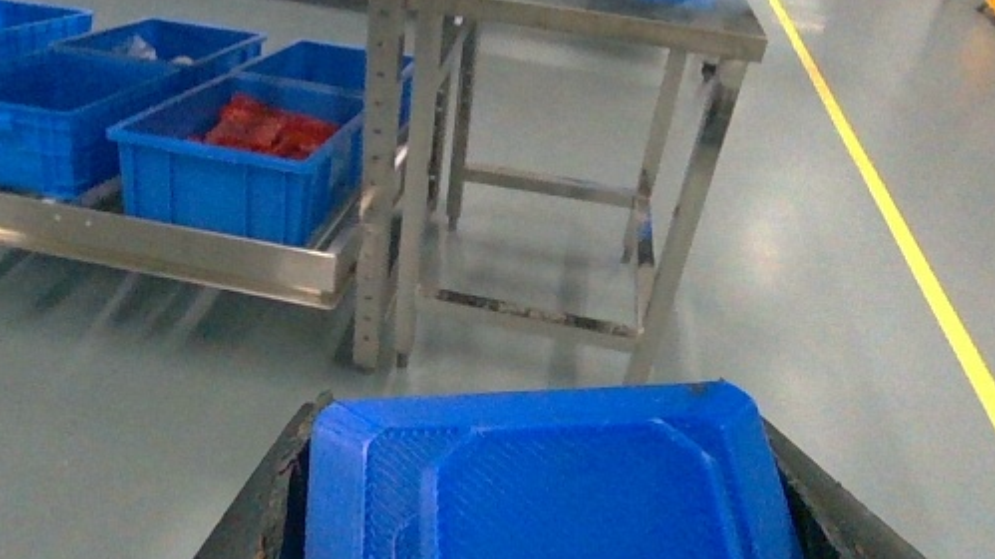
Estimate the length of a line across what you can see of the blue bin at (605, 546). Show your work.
Actual size ≈ 4.7 cm
Opposite edges: (306, 546), (796, 546)
Apparent size = 796 - 306 = 490 px
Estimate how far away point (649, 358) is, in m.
1.529
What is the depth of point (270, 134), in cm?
162.4
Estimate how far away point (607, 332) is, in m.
1.523
